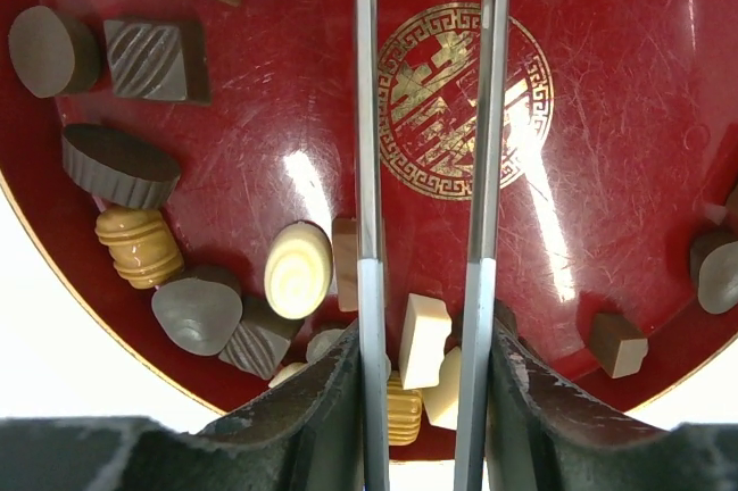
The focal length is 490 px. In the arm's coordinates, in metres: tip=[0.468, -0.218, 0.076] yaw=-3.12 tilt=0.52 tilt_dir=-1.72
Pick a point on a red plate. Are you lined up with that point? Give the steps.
Red plate: at (657, 72)
Spot straight below the gripper: (414, 256)
Gap right in the image ≈ 0.094 m
Gap up in the image ≈ 0.070 m
Image right, in the arm's axes = (cos(yaw), sin(yaw)) = (cos(-3.12), sin(-3.12)) = (-1.000, -0.022)
Image up, in the arm's axes = (-sin(yaw), cos(yaw)) = (0.022, -1.000)
Move = gap right × image right + gap up × image up = 0.094 × (-1.000, -0.022) + 0.070 × (0.022, -1.000) = (-0.092, -0.072) m
Goal = tip + move = (0.468, -0.218) + (-0.092, -0.072) = (0.376, -0.290) m
Distance to move = √((-0.092)² + (-0.072)²) = 0.117 m
Lined up (within 0.02 m)? 0.117 ≥ 0.02, so no
